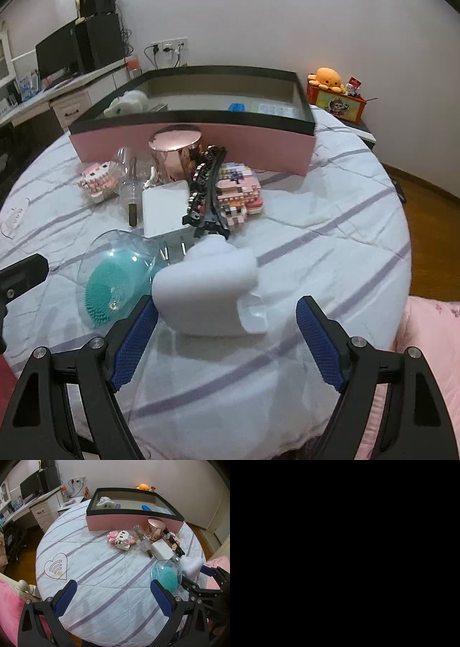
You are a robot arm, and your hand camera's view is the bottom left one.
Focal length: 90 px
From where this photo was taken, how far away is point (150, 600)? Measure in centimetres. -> Depth: 12.6 centimetres.
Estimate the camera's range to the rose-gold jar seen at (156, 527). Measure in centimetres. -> The depth is 16.8 centimetres.
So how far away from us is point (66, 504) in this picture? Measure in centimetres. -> The camera is 95.7 centimetres from point (66, 504).
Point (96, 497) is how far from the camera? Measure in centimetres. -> Around 31.2 centimetres.
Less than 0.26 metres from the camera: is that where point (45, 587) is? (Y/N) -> Y
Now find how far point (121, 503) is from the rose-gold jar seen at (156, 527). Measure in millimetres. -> My estimate is 225 millimetres.
